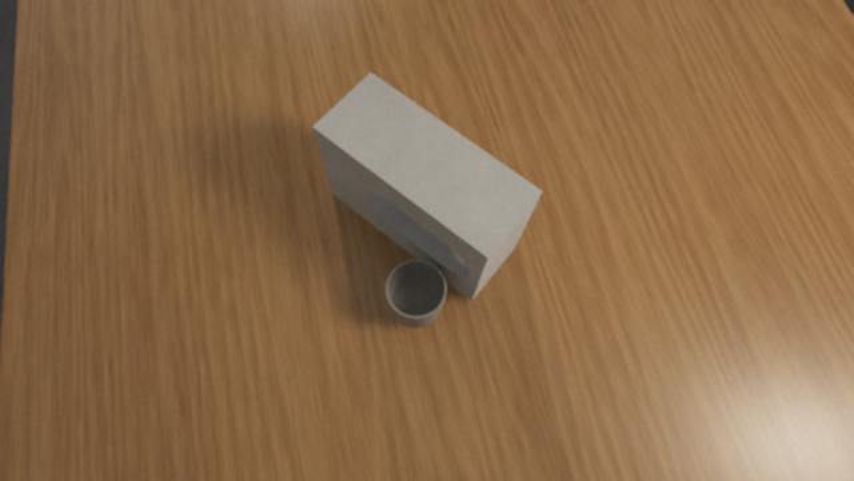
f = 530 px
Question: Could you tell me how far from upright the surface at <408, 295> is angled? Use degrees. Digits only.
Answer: 90

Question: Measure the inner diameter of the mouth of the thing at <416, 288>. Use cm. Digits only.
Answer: 2.8

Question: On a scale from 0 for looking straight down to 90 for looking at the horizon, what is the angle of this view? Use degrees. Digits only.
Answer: 22

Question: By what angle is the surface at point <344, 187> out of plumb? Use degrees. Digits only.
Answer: 0

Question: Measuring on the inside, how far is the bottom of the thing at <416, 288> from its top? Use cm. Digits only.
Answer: 2.2

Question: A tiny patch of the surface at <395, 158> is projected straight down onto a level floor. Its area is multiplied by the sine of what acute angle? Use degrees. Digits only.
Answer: 90

